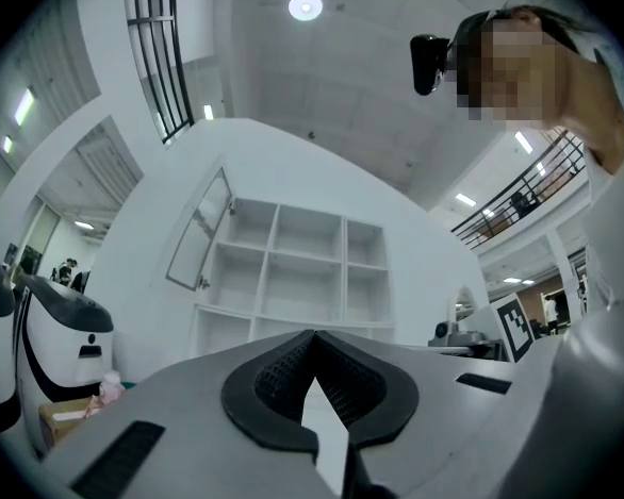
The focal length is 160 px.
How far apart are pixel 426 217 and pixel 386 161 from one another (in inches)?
143.63

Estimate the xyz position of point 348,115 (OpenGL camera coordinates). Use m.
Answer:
(0.911, 3.348, -3.276)

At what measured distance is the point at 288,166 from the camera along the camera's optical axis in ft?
4.718

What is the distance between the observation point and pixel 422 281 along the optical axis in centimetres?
113.6

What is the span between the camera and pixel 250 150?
4.855 ft

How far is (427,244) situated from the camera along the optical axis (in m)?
1.334

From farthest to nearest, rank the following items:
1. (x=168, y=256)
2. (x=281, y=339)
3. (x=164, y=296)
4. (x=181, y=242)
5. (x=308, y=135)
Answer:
(x=308, y=135) > (x=164, y=296) > (x=181, y=242) > (x=168, y=256) > (x=281, y=339)

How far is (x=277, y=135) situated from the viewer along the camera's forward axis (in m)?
1.695

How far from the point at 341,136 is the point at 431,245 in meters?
3.890

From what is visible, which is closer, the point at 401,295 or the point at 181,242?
the point at 181,242

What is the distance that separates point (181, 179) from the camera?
3.888ft

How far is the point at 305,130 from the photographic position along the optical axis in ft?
12.235

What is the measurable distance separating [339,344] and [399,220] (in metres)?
1.561

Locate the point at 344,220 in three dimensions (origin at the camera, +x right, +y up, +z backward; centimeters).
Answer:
(19.5, 17.4, -94.7)

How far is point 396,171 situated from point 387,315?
200.98 inches

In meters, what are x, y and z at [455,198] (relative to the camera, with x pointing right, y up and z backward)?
(4.402, 1.593, -3.860)

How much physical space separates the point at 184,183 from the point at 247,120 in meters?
1.393

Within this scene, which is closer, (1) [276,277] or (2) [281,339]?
(2) [281,339]

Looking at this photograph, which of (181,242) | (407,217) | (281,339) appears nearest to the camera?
(281,339)

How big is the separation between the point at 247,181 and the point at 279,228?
22.58 inches

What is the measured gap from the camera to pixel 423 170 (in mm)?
3999

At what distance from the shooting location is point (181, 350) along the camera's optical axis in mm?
503
